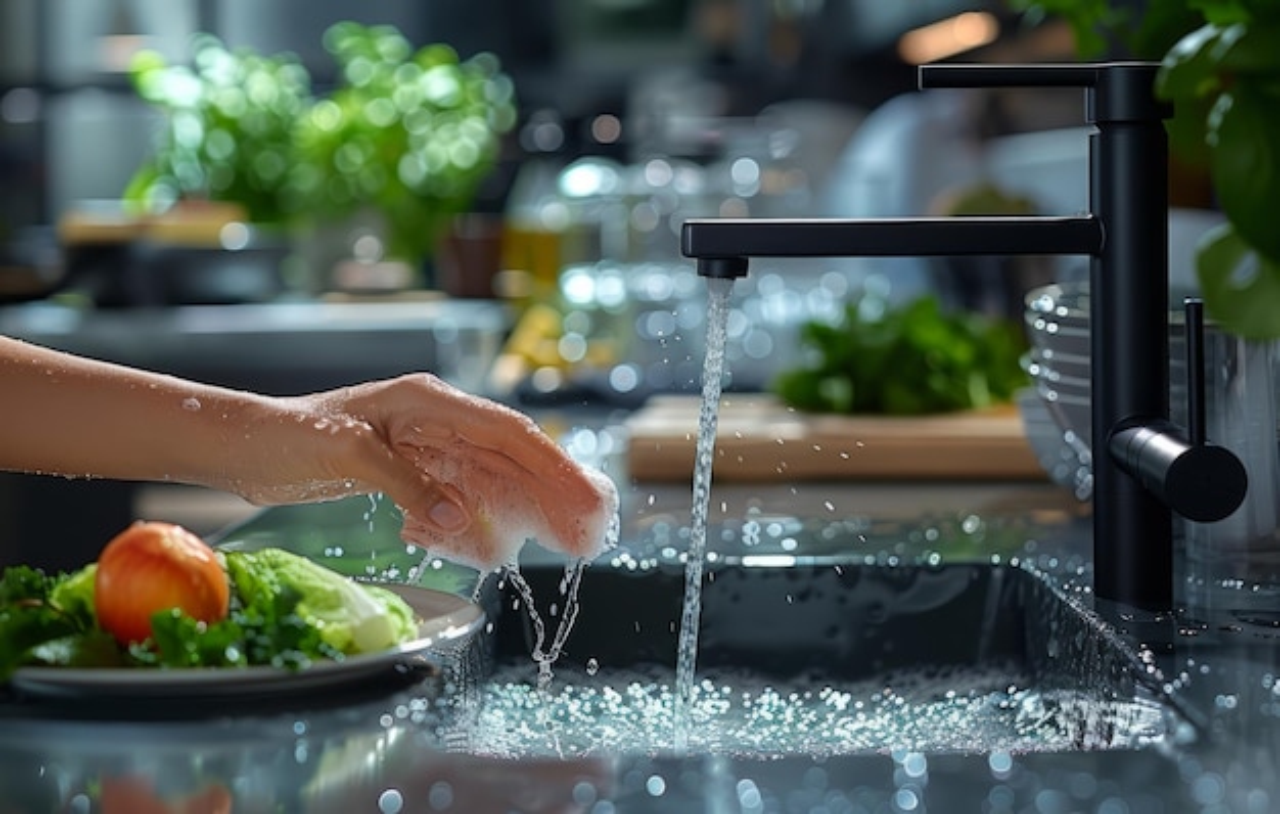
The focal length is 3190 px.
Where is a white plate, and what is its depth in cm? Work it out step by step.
Position in the image: (262, 680)
Edge pixels: (13, 688), (483, 622)
Size in the image = √((483 − 13)² + (688 − 622)²) = 475 px
Physical size ≈ 24.1 cm
Depth = focal length × physical size ÷ size in the image = 3190 × 24.1 ÷ 475 = 161.9 cm
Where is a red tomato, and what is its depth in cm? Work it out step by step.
Position in the image: (156, 579)
Edge pixels: (95, 592), (221, 567)
Size in the image = √((221 − 95)² + (592 − 567)²) = 128 px
Physical size ≈ 6.6 cm
Depth = focal length × physical size ÷ size in the image = 3190 × 6.6 ÷ 128 = 164.5 cm
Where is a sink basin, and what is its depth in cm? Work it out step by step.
Position in the image: (818, 669)
Edge pixels: (487, 663), (1150, 669)
Size in the image = √((1150 − 487)² + (669 − 663)²) = 663 px
Physical size ≈ 41.5 cm
Depth = focal length × physical size ÷ size in the image = 3190 × 41.5 ÷ 663 = 199.7 cm
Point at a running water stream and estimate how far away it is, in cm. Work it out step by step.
Position in the image: (702, 500)
Edge pixels: (677, 749), (722, 279)
Size in the image = √((722 − 677)² + (749 − 279)²) = 472 px
Physical size ≈ 27.3 cm
Depth = focal length × physical size ÷ size in the image = 3190 × 27.3 ÷ 472 = 184.5 cm
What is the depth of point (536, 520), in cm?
180.4
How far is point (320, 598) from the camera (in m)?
1.648
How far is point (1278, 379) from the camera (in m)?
1.924
